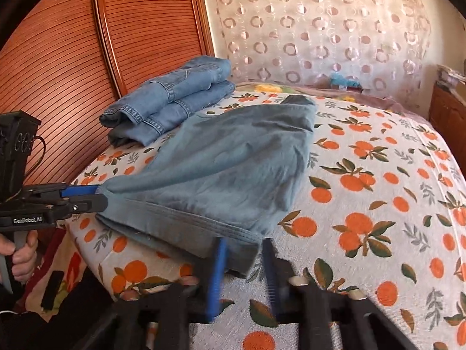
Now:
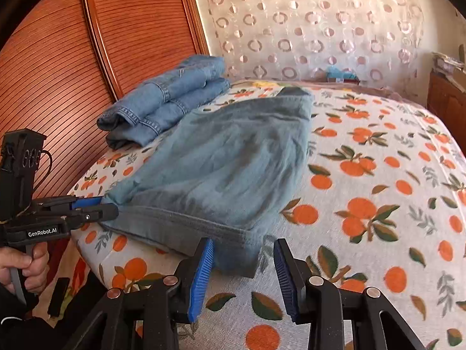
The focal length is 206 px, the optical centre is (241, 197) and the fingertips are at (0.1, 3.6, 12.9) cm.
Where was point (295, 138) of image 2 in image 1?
[298, 148]
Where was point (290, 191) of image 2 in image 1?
[290, 203]
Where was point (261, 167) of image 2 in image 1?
[262, 176]
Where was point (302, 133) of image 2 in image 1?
[304, 144]
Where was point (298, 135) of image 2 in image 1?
[301, 146]
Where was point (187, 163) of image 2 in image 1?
[189, 165]
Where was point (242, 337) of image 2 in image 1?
[239, 342]
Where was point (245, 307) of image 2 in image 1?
[243, 313]
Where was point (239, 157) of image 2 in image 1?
[241, 163]
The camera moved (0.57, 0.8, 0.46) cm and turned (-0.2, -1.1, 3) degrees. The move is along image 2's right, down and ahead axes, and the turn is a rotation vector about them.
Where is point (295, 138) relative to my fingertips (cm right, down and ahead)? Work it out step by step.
Match in image 1: (298, 148)
Lens distortion: small
With the camera's turn undone = (298, 148) rotated by (0.2, 1.1, -3) degrees = (300, 144)
Shift in y = 144 - 138 = 6 px, too small to triangulate
Depth by eye ~ 22.9 cm
Right of the camera ~ 6.4 cm
Down from the camera ~ -7.0 cm
From the fingertips = (right, down, depth) - fingertips = (6.4, -7.0, 22.9) - (0.1, 3.6, 12.9) = (6.3, -10.6, 10.0) cm
Between the fingers? no
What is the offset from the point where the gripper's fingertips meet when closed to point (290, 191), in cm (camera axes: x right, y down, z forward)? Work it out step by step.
Match in image 1: (290, 203)
Lens distortion: small
With the camera's turn undone = (290, 203) rotated by (0.2, 1.1, -3) degrees = (294, 200)
Shift in y = 200 - 191 = 9 px, too small to triangulate
Depth by eye ~ 18.6 cm
Right of the camera = (x - centre x) * depth / focal length = (290 - 241) * 18.6 / 206 = 4.4 cm
Down from the camera = (y - centre y) * depth / focal length = (191 - 197) * 18.6 / 206 = -0.5 cm
From the fingertips = (right, down, depth) - fingertips = (4.4, -0.5, 18.6) - (0.1, 3.6, 12.9) = (4.3, -4.1, 5.7) cm
Between the fingers? no
